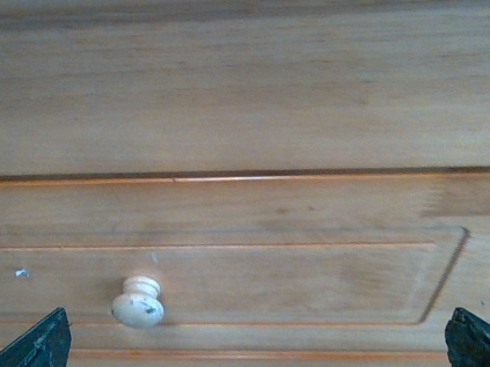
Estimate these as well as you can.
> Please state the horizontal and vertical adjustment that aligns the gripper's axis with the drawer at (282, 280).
right by 2.4 centimetres, then down by 6.7 centimetres
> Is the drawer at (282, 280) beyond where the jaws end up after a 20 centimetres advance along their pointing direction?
no
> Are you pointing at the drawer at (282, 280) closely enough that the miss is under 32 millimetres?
no
